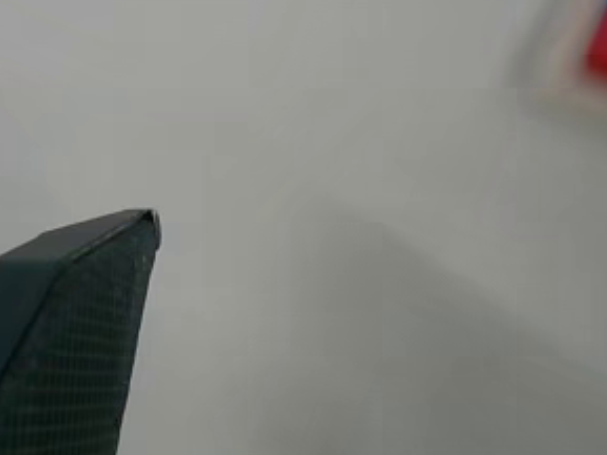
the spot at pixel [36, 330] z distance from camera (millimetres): 69
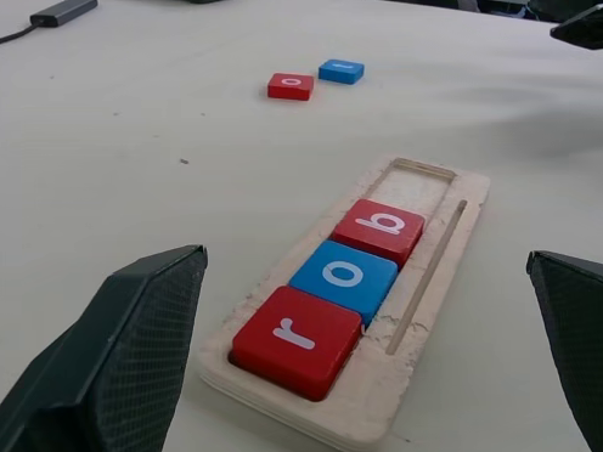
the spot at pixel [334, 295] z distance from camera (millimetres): 150
